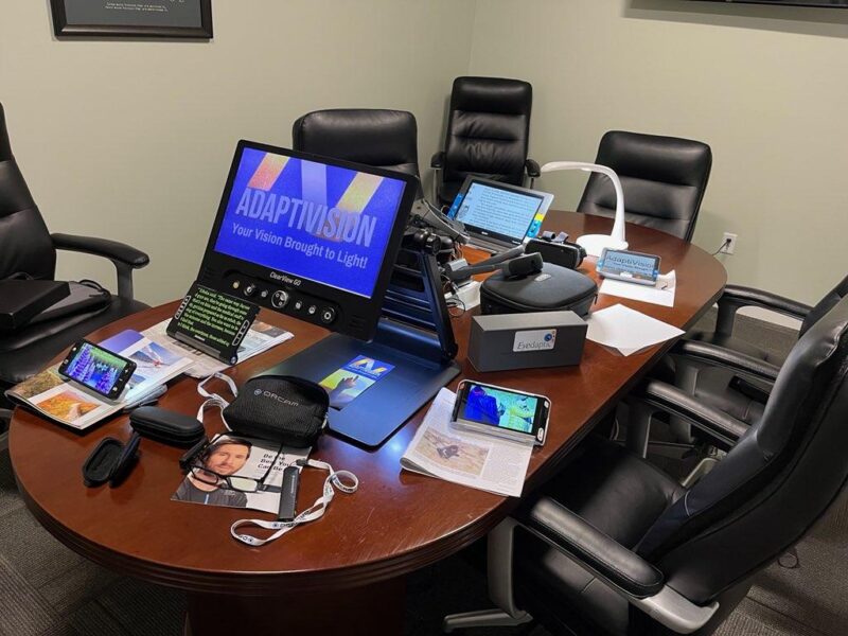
* **the smartphone with colorful screen near (501, 412) distance to camera:** 4 ft.
* **closest between the black round carrying case near (539, 292) and the white lanyard cord near (307, 514):** The white lanyard cord.
